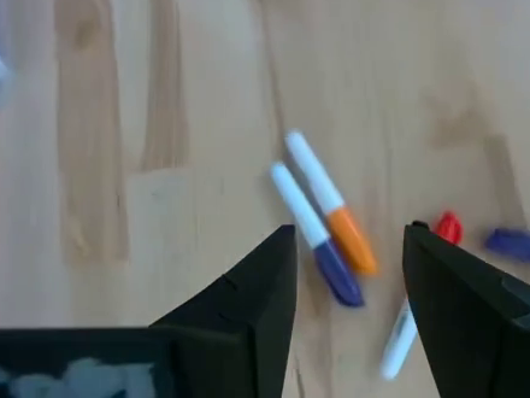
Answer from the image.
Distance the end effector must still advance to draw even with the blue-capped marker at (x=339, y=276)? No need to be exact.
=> 7 cm.
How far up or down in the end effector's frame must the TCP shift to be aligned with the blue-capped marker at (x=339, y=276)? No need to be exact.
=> 6 cm down.
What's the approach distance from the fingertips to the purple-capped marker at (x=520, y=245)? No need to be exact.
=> 7 cm.
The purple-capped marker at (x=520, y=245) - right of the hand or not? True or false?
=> True.
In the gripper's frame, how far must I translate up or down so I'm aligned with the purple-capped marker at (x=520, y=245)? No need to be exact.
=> 4 cm down.
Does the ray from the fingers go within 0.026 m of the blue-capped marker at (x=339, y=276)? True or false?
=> False.
